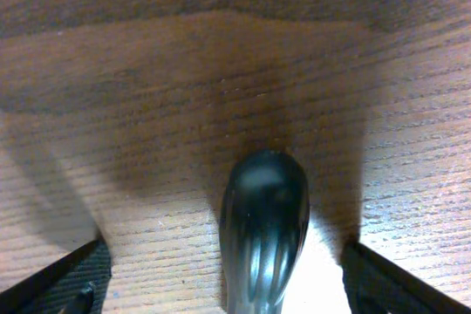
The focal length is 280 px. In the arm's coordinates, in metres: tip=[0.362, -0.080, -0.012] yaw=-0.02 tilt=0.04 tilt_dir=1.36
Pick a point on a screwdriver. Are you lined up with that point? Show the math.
Screwdriver: at (264, 221)
Spot straight below the gripper: (224, 257)
Offset right in the image ≈ 0.009 m
Offset up in the image ≈ 0.031 m
Image right, in the arm's axes = (cos(yaw), sin(yaw)) = (cos(-0.02), sin(-0.02)) = (1.000, -0.020)
Image up, in the arm's axes = (-sin(yaw), cos(yaw)) = (0.020, 1.000)
Move = offset right * image right + offset up * image up = 0.009 * (1.000, -0.020) + 0.031 * (0.020, 1.000) = (0.010, 0.031) m
Goal = tip + move = (0.362, -0.080) + (0.010, 0.031) = (0.372, -0.049) m
Length of the move = sqrt(0.010^2 + 0.031^2) = 0.033 m
Lined up (within 0.02 m)? 0.033 >= 0.02, so no
